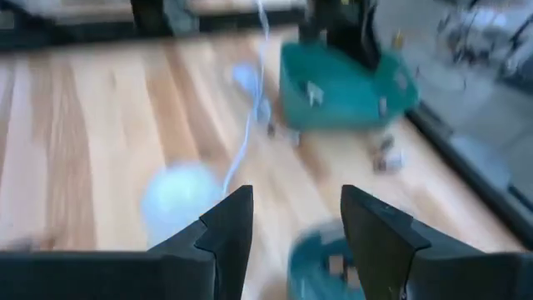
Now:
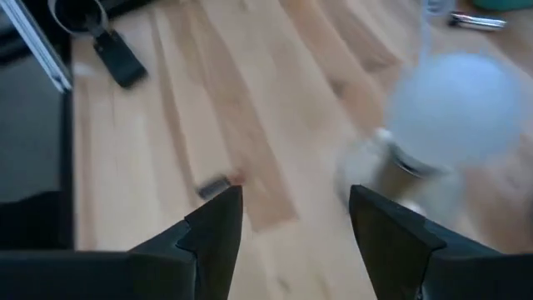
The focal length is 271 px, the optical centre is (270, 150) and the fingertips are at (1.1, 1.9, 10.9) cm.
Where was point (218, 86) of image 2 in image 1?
[61, 149]
